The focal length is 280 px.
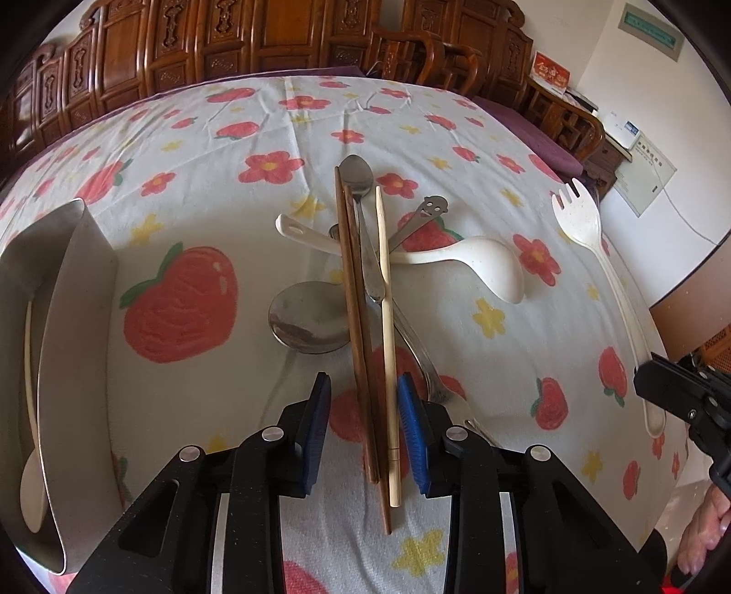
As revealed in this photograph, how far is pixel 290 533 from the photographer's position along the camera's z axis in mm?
92

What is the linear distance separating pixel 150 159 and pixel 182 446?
282 millimetres

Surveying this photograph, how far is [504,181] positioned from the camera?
271mm

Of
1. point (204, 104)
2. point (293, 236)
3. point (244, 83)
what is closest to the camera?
point (293, 236)

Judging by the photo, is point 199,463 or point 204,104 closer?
point 199,463

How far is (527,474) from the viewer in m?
0.058

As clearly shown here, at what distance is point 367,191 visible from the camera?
0.203 meters

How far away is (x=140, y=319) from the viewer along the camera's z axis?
0.125 metres

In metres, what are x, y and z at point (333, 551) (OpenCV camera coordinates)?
(-0.014, 0.107, 0.090)

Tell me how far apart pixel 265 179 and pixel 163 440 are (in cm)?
19.6

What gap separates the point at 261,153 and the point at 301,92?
0.701 feet

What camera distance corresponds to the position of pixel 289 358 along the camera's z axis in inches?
5.26

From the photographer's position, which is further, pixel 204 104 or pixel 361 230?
pixel 204 104

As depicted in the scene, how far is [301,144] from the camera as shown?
0.762ft

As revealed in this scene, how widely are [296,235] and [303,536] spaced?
6.27 inches

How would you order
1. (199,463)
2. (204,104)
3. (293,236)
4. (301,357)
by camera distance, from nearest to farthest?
1. (199,463)
2. (301,357)
3. (293,236)
4. (204,104)

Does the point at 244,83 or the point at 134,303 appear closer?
the point at 134,303

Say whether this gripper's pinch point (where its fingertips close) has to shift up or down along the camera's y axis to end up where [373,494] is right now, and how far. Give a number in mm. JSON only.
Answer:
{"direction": "down", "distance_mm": 48}

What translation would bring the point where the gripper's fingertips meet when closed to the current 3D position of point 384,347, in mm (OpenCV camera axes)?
(10, -17, 8)

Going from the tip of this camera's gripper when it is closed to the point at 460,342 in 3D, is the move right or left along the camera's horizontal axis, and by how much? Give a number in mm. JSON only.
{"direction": "right", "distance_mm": 55}

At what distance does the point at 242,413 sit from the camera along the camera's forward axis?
0.116 metres

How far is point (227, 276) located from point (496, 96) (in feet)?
4.896

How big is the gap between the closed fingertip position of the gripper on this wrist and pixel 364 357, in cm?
1.3

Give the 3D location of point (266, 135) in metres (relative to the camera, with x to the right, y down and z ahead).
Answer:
(-0.102, -0.182, 0.236)

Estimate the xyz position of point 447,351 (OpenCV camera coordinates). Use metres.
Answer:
(0.046, 0.022, 0.150)

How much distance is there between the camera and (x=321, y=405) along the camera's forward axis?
103 mm

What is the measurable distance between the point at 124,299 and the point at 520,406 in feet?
0.824
